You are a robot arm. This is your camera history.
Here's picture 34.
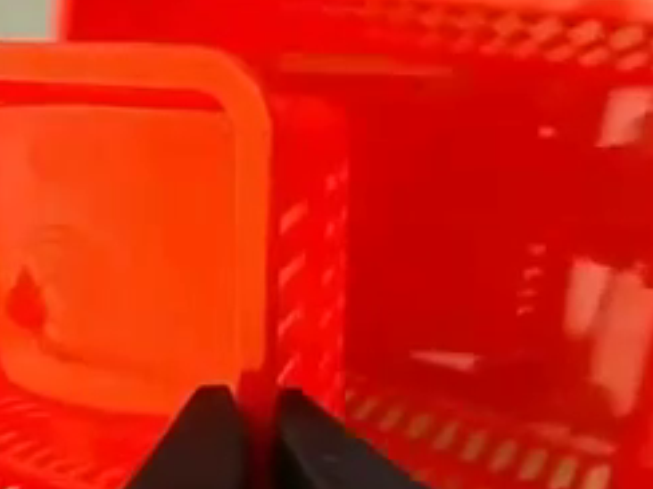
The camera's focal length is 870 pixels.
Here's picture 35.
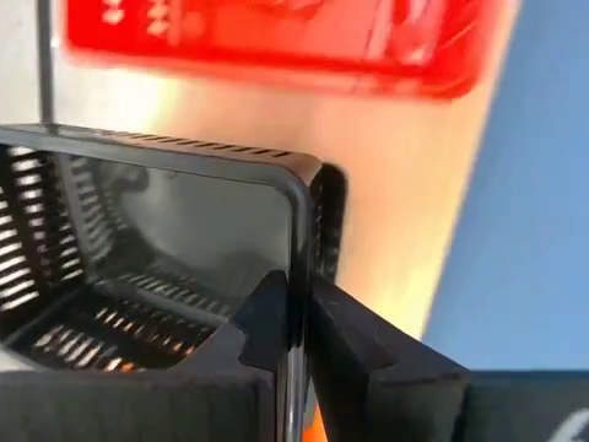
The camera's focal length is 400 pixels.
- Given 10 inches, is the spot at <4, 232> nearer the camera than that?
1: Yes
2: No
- 1: Yes
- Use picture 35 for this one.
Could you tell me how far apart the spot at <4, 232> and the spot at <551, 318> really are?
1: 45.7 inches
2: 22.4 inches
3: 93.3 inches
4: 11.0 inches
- 4: 11.0 inches
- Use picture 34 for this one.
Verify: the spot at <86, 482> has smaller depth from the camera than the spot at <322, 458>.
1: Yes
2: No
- 2: No
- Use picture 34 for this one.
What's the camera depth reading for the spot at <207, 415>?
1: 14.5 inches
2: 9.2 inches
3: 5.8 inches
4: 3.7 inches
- 4: 3.7 inches
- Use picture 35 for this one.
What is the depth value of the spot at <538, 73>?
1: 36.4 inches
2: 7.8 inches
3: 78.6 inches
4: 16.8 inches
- 2: 7.8 inches
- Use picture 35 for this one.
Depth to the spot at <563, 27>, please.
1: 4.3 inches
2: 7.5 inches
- 2: 7.5 inches
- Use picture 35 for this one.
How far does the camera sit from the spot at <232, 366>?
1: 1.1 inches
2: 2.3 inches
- 2: 2.3 inches
